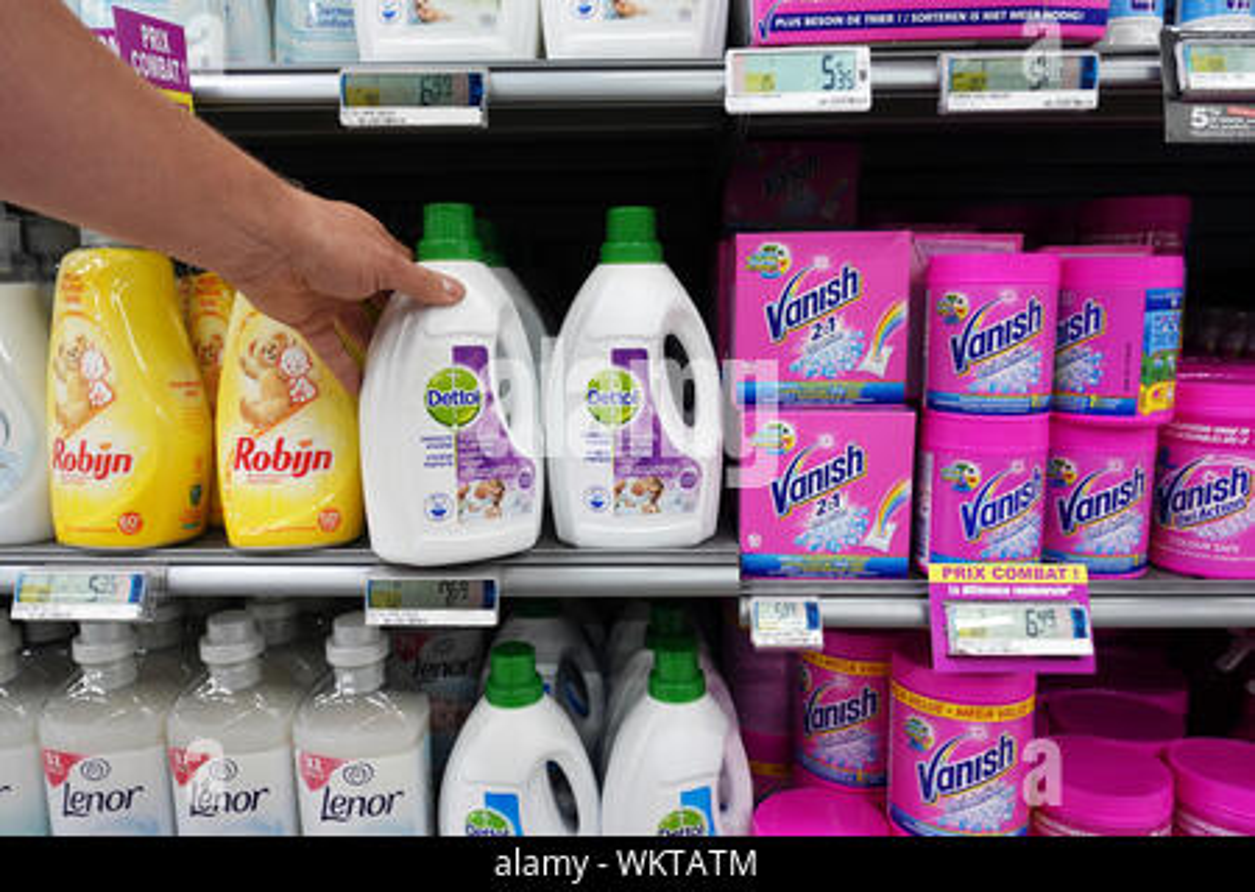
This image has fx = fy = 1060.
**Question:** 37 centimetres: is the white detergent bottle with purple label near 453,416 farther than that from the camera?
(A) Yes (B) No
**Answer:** (A)

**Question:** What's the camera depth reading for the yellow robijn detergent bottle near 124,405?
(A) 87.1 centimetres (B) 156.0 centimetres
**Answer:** (A)

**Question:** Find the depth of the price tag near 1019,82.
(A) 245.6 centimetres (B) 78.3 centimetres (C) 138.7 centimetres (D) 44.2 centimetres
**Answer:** (B)

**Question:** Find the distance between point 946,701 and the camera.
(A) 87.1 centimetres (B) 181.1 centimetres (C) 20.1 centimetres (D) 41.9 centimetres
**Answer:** (A)

